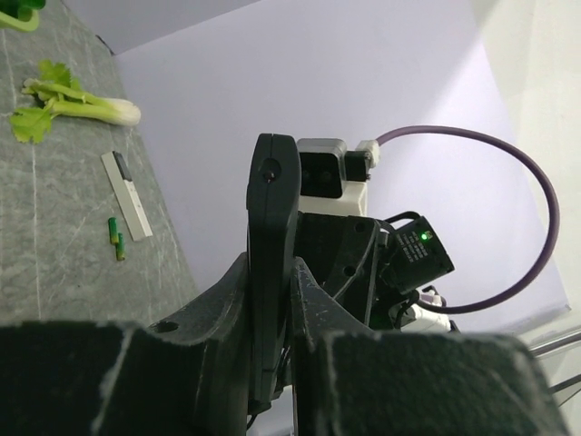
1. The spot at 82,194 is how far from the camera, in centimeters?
48.2 cm
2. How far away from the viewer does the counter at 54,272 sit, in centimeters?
37.4 cm
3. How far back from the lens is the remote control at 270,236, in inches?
3.5 in
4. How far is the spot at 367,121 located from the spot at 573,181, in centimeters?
56.2 cm
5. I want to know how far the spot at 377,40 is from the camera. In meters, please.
0.868 m
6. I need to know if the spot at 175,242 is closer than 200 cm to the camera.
yes
